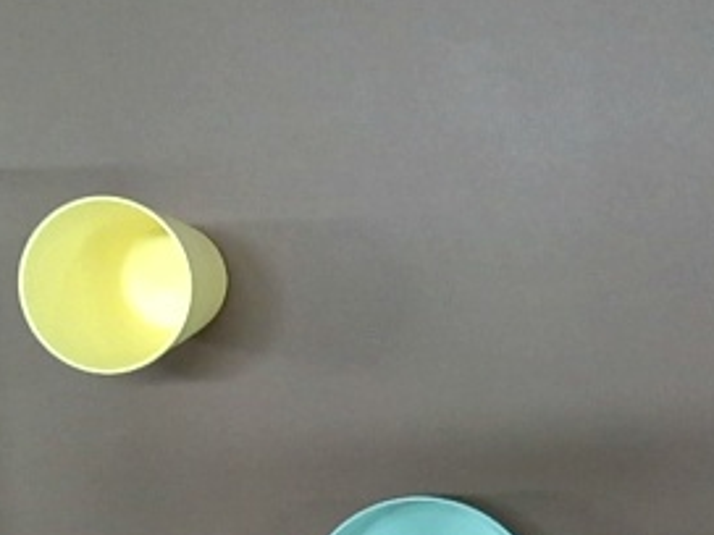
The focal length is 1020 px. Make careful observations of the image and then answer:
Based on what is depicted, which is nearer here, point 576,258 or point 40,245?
point 40,245

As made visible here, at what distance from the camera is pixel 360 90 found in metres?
0.519

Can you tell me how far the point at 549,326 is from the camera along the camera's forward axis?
19.83 inches

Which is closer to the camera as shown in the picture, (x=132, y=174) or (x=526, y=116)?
(x=526, y=116)

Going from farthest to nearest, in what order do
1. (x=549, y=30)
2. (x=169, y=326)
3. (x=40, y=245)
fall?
1. (x=169, y=326)
2. (x=549, y=30)
3. (x=40, y=245)

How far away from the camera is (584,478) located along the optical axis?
502mm

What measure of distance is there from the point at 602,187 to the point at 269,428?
0.689 feet

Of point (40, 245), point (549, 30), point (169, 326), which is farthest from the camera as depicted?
point (169, 326)

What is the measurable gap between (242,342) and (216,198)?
0.075 m

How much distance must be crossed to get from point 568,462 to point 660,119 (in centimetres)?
17.8

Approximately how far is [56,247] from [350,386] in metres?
0.155

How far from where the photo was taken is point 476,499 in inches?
20.20

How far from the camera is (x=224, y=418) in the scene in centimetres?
53.6

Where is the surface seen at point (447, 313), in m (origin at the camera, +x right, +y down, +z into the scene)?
(0.047, 0.024, 0.513)

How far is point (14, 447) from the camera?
0.558m

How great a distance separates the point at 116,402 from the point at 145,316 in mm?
49

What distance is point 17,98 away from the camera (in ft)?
1.812

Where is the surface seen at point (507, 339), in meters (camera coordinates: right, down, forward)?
(0.077, 0.037, 0.508)

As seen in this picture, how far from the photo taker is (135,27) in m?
0.540

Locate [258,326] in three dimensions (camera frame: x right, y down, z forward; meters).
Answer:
(-0.049, 0.031, 0.532)

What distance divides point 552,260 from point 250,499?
20.0 cm

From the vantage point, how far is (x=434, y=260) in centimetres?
51.4

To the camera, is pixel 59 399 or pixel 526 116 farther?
pixel 59 399
